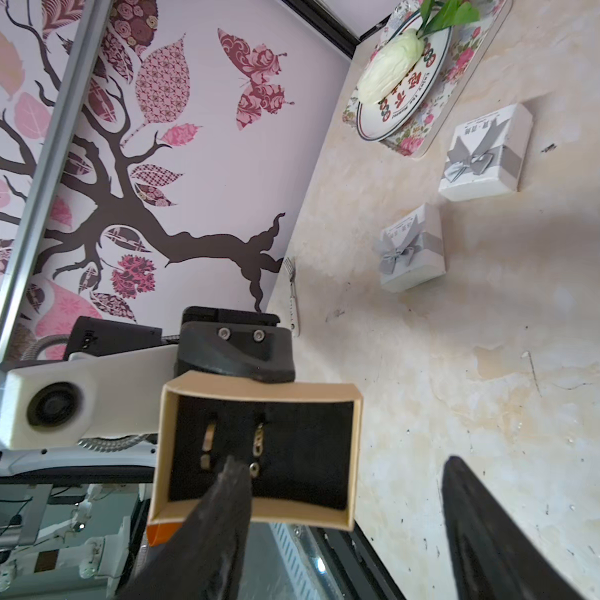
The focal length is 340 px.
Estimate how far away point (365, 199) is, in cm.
55.3
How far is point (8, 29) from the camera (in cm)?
52.0
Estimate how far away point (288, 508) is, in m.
0.142
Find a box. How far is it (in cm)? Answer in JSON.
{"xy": [489, 142], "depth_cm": 32.6}
